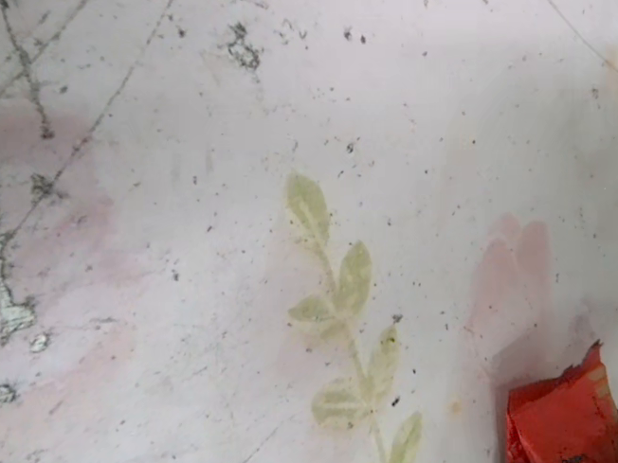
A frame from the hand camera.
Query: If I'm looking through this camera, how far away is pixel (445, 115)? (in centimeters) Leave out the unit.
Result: 23.2
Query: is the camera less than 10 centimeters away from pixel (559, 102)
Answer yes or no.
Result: No
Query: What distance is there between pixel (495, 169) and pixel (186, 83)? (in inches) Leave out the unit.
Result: 5.2
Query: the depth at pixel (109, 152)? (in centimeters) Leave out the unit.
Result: 16.8
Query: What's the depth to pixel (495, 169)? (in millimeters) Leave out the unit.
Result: 250
